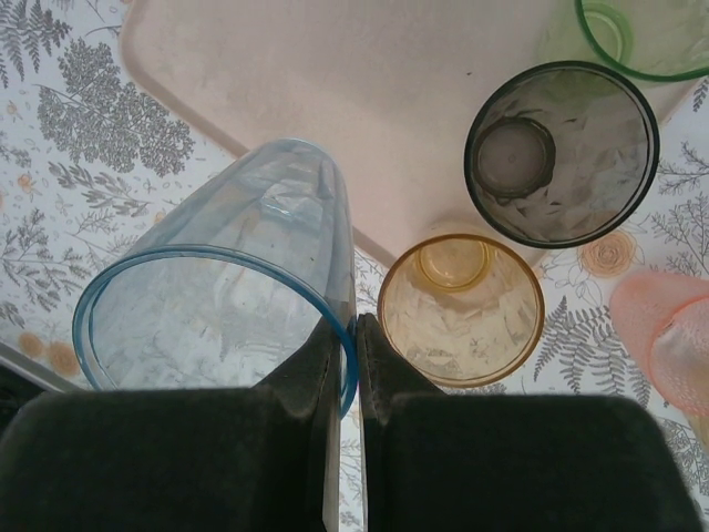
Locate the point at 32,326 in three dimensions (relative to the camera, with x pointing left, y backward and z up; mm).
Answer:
(342, -456, -66)

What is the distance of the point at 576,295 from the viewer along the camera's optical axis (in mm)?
346

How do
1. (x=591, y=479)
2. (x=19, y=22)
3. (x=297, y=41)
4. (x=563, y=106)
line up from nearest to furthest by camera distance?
(x=591, y=479)
(x=563, y=106)
(x=297, y=41)
(x=19, y=22)

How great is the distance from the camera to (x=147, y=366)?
5.76 inches

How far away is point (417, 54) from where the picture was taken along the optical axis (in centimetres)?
32.5

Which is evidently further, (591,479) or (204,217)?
(204,217)

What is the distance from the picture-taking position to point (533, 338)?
0.218 meters

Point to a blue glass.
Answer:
[209,299]

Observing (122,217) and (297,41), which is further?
(122,217)

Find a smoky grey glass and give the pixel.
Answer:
(561, 152)

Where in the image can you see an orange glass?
(460, 308)

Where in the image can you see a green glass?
[637, 34]

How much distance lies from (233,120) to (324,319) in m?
0.284

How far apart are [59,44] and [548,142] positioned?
0.413 m

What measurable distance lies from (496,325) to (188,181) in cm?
29.1

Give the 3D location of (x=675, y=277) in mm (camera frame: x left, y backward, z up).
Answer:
(-220, -298, -9)

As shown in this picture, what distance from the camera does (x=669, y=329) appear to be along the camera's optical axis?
24.7cm

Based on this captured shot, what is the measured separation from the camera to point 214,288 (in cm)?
17.5

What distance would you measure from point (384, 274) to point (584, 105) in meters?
0.208

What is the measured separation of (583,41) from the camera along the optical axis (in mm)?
299

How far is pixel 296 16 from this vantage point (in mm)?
334
